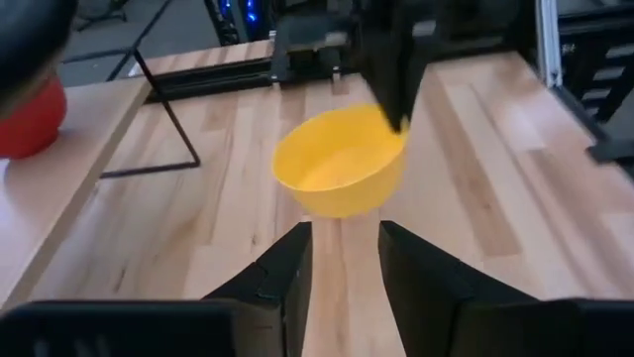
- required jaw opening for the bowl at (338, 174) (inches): 4.5
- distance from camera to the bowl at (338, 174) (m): 0.305
